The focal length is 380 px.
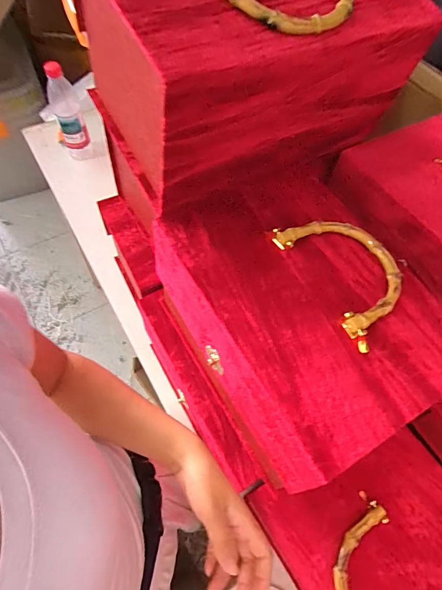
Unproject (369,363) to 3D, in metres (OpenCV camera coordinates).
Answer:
(0.136, 0.063, 0.344)

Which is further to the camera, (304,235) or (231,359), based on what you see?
(304,235)

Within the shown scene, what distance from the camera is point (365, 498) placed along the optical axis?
0.448 meters

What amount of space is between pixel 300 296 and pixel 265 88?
7.57 inches

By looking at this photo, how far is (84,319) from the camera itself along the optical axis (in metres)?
1.495

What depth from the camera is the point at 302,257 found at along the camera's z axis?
406mm

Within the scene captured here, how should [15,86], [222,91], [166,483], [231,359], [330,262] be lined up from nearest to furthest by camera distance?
[222,91], [231,359], [330,262], [166,483], [15,86]

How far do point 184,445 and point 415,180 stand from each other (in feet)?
1.377

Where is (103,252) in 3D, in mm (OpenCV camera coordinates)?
(-315, -115, 1010)

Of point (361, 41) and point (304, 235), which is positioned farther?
point (304, 235)

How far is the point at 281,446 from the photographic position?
342 mm

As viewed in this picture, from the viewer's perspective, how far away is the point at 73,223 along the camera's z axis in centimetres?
100.8

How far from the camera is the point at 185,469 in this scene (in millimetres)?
375

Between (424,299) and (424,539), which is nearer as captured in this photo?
(424,299)

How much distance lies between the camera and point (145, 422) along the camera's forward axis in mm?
402

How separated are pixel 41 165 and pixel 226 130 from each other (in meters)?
0.836

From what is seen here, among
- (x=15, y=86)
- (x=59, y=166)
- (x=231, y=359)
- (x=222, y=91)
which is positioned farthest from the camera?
(x=15, y=86)

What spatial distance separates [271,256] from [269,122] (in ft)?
0.433

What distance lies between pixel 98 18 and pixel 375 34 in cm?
25.5

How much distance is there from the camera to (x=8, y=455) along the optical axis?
0.219m

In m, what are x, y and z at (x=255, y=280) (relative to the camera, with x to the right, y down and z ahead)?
(0.035, -0.015, 0.382)

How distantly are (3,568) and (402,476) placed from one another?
1.418ft

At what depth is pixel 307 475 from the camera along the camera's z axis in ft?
1.015
